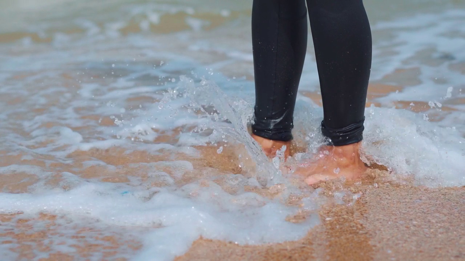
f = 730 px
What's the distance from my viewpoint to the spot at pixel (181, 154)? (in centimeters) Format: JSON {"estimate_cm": 189.5}
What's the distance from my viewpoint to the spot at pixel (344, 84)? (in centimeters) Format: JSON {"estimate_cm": 159.3}
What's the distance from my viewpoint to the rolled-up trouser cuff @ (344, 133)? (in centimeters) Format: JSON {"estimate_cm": 166.1}
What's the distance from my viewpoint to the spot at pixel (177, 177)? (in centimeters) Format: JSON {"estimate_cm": 173.2}
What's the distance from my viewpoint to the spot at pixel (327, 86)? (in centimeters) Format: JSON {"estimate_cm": 160.9}
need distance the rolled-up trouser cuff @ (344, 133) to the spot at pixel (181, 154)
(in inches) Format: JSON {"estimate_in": 18.0}
